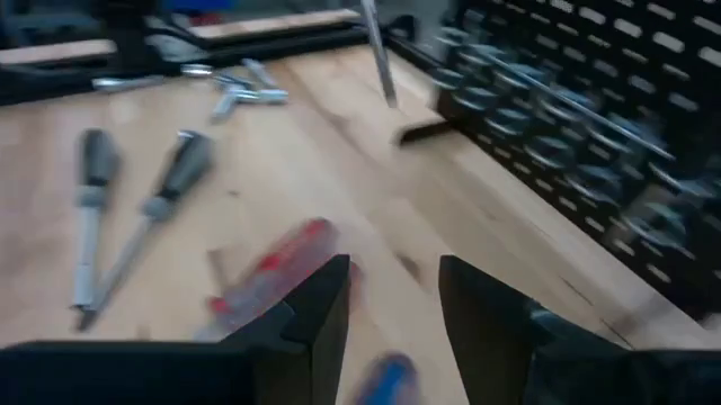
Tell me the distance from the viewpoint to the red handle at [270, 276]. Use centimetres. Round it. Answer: about 24 cm
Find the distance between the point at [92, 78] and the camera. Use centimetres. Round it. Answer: about 45 cm
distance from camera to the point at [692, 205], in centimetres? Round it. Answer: about 21 cm
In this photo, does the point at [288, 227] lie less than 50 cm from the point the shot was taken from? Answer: yes
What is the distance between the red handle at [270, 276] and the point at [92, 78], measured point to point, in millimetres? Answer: about 404 mm
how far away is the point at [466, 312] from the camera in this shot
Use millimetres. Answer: about 85 mm
